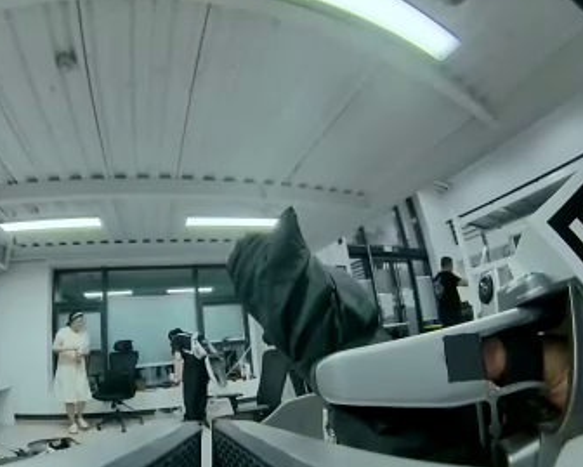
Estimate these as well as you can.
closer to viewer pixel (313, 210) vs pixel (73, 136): Pixel (73, 136)
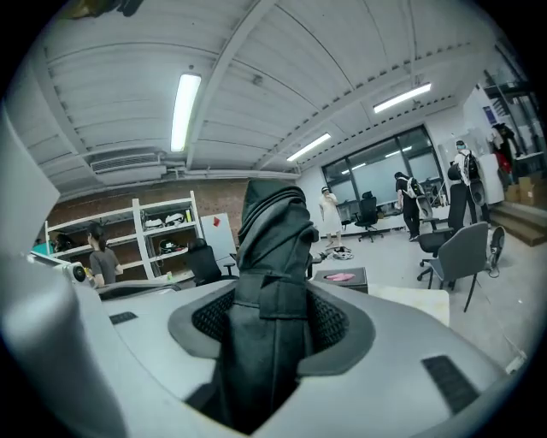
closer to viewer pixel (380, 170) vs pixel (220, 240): Pixel (220, 240)
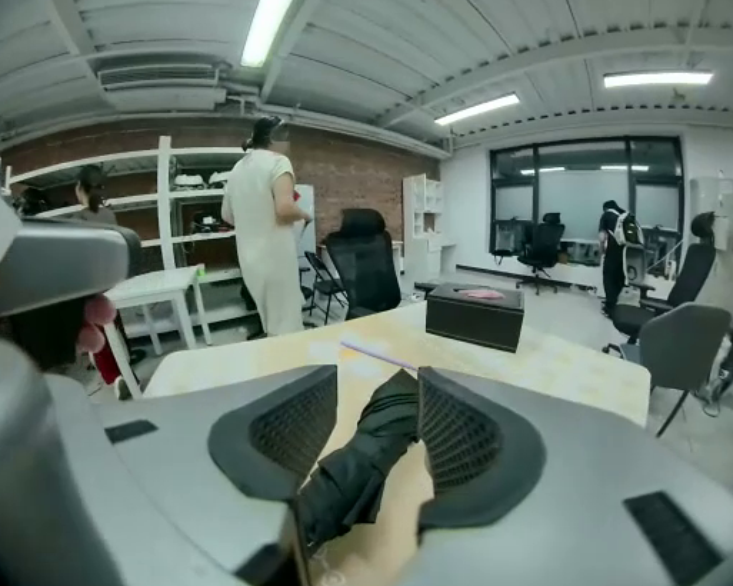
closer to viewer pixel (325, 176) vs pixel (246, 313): Pixel (246, 313)
